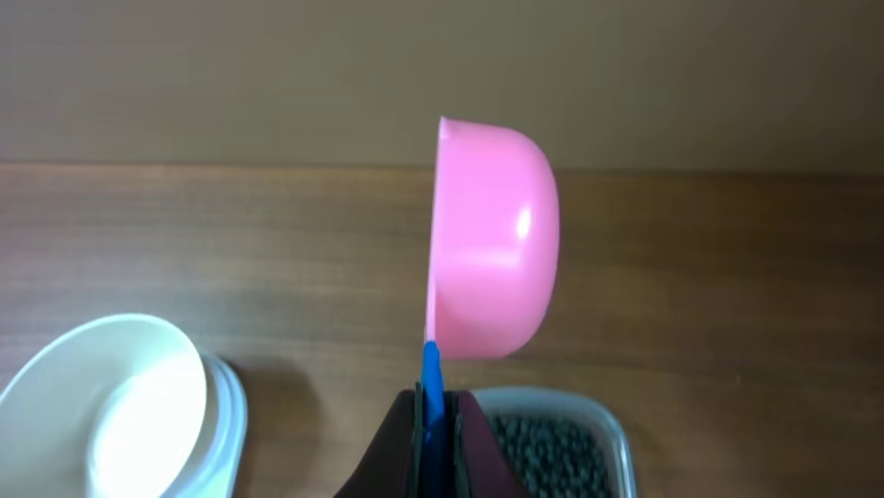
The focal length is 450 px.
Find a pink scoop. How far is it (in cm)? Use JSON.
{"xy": [495, 202], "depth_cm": 11.0}
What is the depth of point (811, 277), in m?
0.491
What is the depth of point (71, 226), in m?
0.551
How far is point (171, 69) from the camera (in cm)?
45.8
